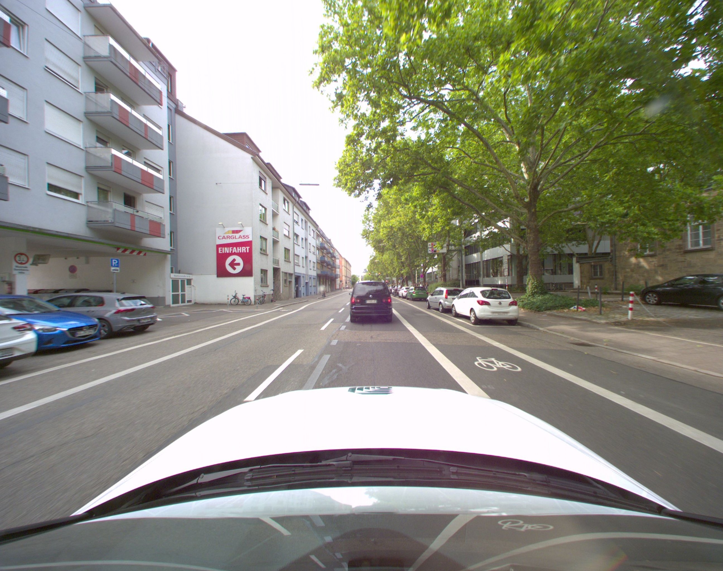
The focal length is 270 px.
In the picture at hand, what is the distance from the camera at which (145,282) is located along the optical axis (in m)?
19.3

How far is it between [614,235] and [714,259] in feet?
18.1

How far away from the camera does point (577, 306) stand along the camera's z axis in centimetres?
1211

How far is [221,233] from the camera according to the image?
22183 mm

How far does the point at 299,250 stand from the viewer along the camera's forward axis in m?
37.5

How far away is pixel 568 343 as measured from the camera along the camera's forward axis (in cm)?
738

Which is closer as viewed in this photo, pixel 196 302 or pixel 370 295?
pixel 370 295

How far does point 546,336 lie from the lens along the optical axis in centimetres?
827

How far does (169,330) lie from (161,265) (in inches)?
468

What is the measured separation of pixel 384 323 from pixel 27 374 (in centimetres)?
897

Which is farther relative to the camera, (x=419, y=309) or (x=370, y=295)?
(x=419, y=309)

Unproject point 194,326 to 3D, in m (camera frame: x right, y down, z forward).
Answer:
(-7.17, 1.76, 11.27)

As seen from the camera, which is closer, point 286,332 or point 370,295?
point 286,332

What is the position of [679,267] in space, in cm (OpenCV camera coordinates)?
(2371, -122, 2051)

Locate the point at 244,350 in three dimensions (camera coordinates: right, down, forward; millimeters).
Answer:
(-2974, 1600, 6595)

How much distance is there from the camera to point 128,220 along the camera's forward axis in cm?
1472

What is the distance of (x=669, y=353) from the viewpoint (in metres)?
6.04

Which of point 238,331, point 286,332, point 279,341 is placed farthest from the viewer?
point 238,331

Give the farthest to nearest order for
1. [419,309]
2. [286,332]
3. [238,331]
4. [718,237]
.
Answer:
1. [718,237]
2. [419,309]
3. [238,331]
4. [286,332]

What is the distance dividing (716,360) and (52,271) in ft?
107

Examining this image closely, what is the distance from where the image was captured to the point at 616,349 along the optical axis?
21.8 ft

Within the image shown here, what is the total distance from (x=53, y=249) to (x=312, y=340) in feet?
61.4

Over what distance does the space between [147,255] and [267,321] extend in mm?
13452
